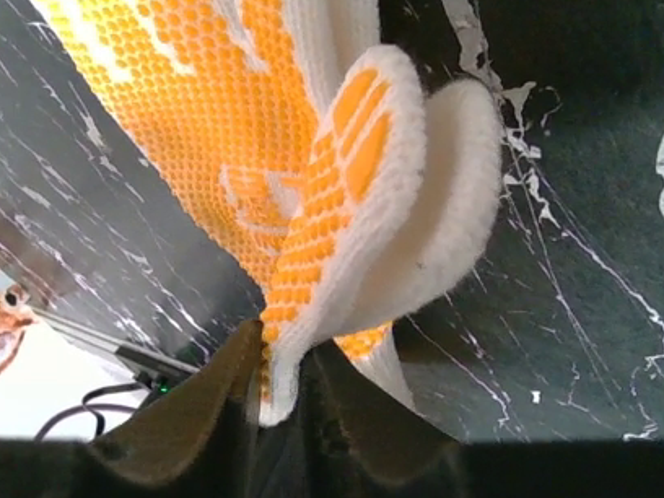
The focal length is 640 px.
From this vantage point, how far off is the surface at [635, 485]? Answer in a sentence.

The range from the camera to the surface at [635, 485] is 1.3in.

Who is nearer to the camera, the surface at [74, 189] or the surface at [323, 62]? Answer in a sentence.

Comparing how far the surface at [74, 189] and the surface at [323, 62] are from the camera, the nearer is the surface at [323, 62].

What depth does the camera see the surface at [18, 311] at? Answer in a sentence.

As far as I can tell, the surface at [18, 311] is 28.6in from the camera.

